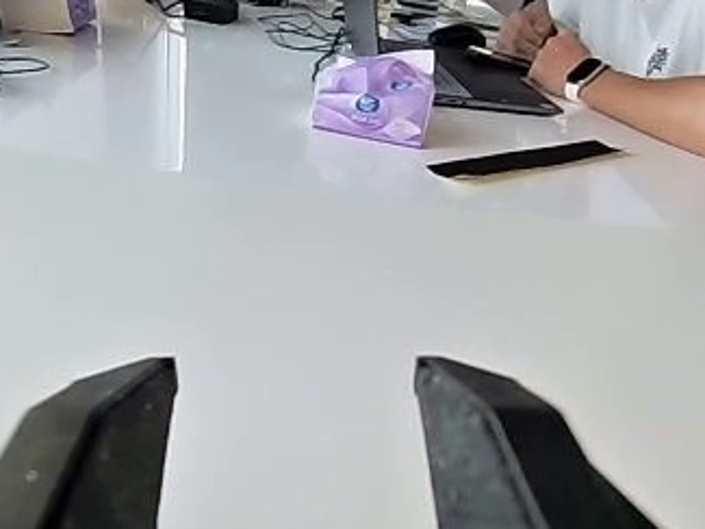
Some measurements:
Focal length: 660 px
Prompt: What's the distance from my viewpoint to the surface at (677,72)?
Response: Approximately 91.9 centimeters.

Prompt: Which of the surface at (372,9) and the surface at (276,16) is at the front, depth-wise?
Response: Going with the surface at (372,9).

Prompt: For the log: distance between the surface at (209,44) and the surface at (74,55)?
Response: I'd say 20.5 centimeters.

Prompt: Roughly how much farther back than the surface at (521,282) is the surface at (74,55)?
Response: Around 32.9 centimeters deeper.

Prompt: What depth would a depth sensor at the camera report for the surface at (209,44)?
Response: Roughly 94.0 centimeters.

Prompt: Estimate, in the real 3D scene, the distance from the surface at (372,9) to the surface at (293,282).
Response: Around 50.7 centimeters, point to point.

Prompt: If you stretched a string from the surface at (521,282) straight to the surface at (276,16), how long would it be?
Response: Just about 87.3 centimeters.

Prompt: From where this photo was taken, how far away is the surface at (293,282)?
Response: I'd estimate 41.6 centimeters.

